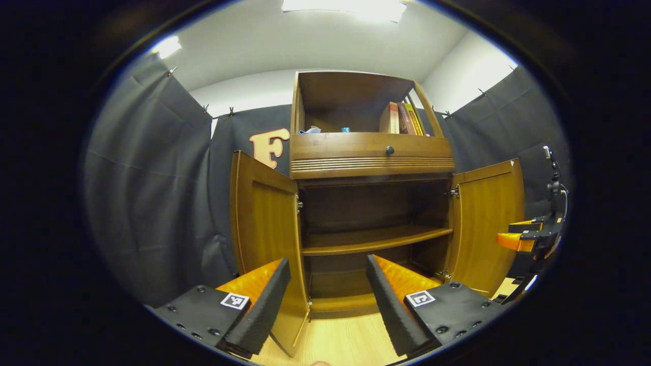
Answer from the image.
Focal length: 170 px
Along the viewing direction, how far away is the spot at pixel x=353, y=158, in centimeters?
44.1 centimetres.
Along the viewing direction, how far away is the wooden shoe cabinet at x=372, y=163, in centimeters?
43.9 centimetres.
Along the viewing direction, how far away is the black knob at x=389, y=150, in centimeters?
43.0 centimetres.
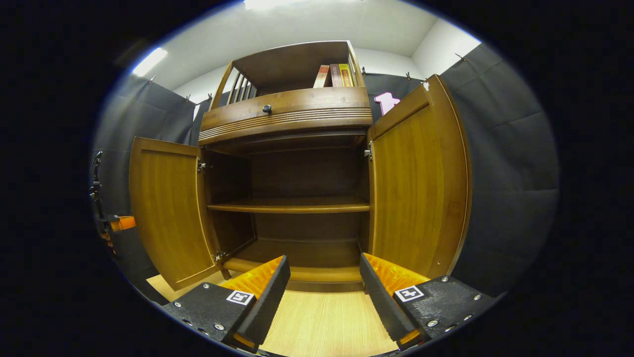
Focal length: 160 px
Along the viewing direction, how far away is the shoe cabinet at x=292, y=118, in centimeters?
40.4 centimetres.
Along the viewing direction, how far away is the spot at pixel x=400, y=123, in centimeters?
22.6 centimetres.
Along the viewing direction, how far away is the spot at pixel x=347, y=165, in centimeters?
72.5 centimetres.
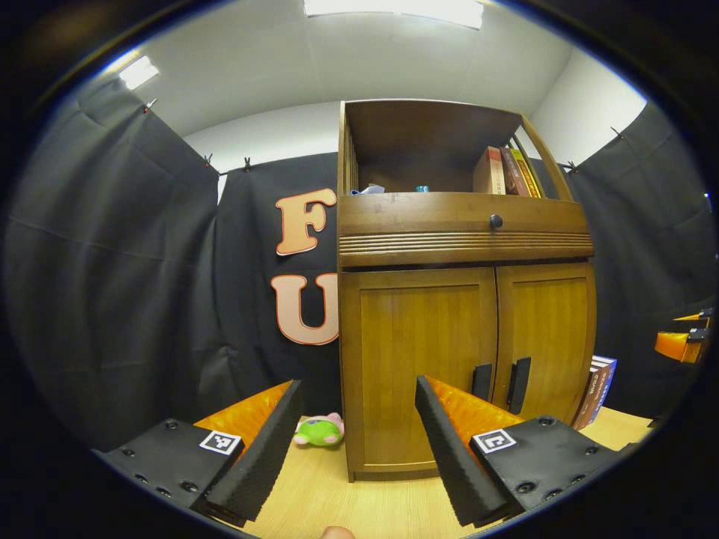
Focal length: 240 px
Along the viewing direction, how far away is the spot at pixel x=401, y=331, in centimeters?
38.6 centimetres.
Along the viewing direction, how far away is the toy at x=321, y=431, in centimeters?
55.2 centimetres.
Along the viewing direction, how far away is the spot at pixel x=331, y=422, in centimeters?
61.5 centimetres.
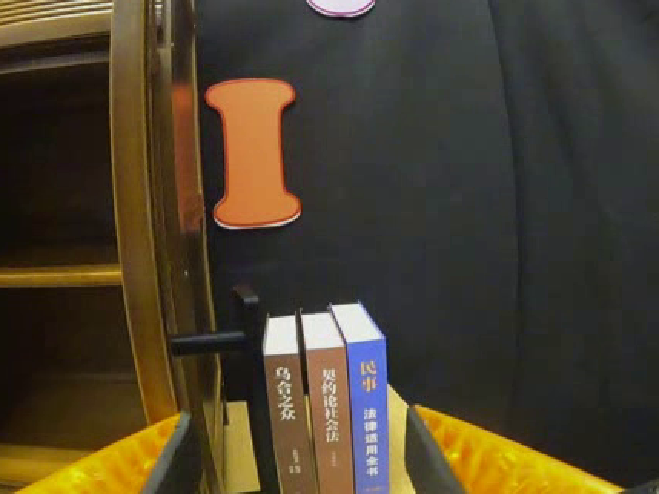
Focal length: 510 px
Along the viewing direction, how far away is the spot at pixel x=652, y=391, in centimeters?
68.3 centimetres.
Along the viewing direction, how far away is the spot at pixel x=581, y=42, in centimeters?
76.0 centimetres.
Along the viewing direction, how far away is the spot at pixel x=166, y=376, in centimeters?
13.9 centimetres.
